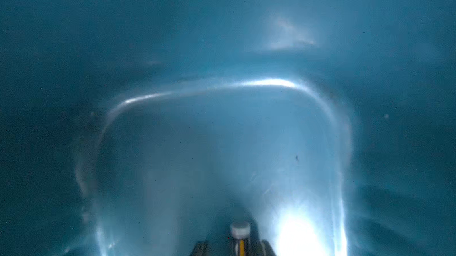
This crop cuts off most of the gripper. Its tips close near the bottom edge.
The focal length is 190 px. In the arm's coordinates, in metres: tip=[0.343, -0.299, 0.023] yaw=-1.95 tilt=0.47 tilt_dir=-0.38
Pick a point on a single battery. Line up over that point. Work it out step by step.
Single battery: pixel (241, 254)
Going straight down, the gripper lands at: (237, 249)
Offset right in the picture ≈ 0.002 m
Offset up in the picture ≈ -0.002 m
Picture right, in the arm's axes = (cos(yaw), sin(yaw)) = (cos(-1.95), sin(-1.95)) = (-0.370, -0.929)
Picture up, in the arm's axes = (-sin(yaw), cos(yaw)) = (0.929, -0.370)
Move = offset right × picture right + offset up × picture up = 0.002 × (-0.370, -0.929) + (-0.002) × (0.929, -0.370) = (-0.003, -0.001) m
New position = tip + move = (0.343, -0.299) + (-0.003, -0.001) = (0.340, -0.300) m
Distance to move = √((-0.003)² + (-0.001)²) = 0.003 m
Lined up to begin with (within 0.02 m)? 0.003 < 0.02, so yes
